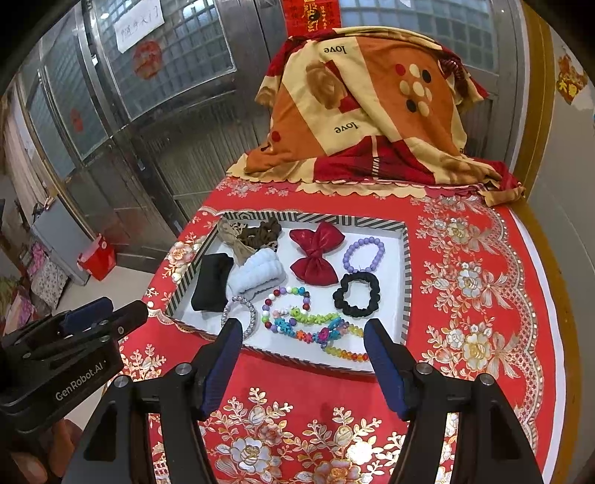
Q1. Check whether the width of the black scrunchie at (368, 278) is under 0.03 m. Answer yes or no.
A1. No

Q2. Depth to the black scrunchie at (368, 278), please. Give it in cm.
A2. Roughly 29.9 cm.

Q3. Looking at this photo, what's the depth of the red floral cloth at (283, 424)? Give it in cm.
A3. About 21.9 cm.

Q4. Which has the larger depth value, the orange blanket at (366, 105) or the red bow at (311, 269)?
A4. the orange blanket

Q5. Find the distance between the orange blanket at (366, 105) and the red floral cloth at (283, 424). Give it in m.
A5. About 0.624 m.

